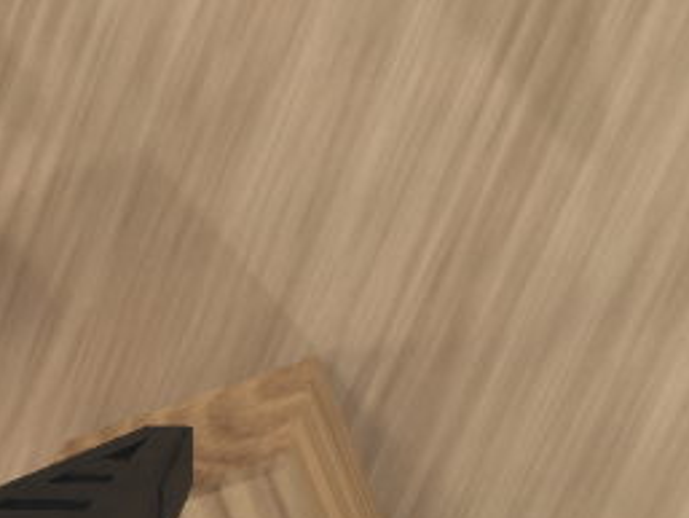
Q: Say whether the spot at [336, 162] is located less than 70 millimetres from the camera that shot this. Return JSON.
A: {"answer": false}
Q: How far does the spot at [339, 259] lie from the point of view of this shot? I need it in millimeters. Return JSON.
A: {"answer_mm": 161}
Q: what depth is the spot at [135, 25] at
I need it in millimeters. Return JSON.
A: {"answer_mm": 154}
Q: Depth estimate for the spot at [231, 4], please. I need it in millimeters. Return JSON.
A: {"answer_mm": 152}
